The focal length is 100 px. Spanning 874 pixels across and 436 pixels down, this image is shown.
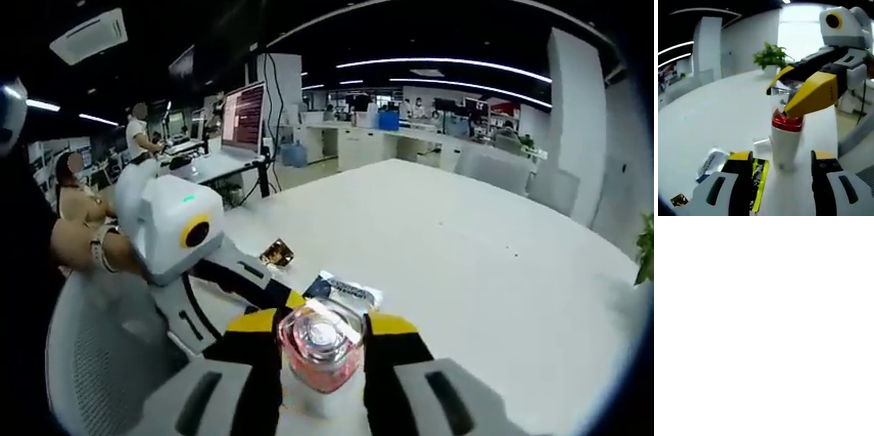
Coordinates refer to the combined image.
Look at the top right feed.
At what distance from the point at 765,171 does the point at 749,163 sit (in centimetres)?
10.7

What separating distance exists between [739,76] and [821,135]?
41.69 inches

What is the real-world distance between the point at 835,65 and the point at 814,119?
0.907ft

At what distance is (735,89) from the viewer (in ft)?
2.054

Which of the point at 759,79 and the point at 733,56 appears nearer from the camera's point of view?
the point at 759,79

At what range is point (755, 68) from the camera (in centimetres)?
247.3

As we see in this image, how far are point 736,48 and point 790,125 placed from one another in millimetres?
3084

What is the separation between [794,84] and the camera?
94mm

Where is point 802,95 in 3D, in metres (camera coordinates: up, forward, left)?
(0.009, 0.067, -0.027)

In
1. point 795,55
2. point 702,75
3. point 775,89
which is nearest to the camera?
point 775,89

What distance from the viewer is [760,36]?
197.7cm

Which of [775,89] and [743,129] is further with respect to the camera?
[743,129]

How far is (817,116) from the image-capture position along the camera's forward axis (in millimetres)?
317

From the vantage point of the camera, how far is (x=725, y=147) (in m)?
0.217

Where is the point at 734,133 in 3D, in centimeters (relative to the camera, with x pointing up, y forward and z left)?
(-7.4, 26.3, 9.3)

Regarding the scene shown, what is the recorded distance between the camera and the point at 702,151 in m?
0.197

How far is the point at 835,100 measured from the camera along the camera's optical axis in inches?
2.62

